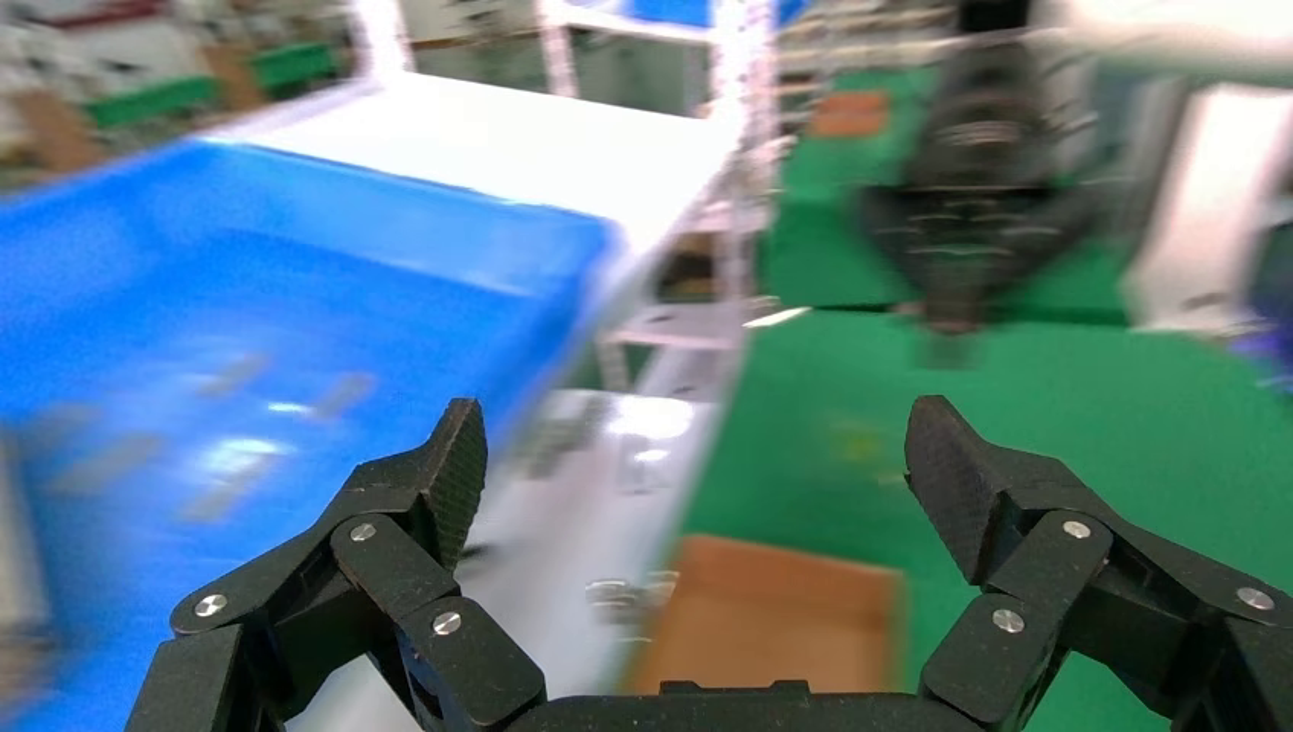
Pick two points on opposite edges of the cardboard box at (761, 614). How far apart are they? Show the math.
Real span ≈ 19.8 cm
Edge pixels: (659, 614), (903, 614)
Span in pixels = 903 − 659 = 244 px
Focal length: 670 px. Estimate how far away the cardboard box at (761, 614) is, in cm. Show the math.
Distance from the camera = focal length × real span ÷ span in pixels = 670 × 19.8 ÷ 244 = 54.4 cm
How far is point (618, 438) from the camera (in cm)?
95.7
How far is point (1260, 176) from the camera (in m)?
1.551
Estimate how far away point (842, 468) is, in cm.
69.8
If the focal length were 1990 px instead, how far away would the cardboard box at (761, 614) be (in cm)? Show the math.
Distance from the camera = focal length × real span ÷ span in pixels = 1990 × 19.8 ÷ 244 = 161.5 cm
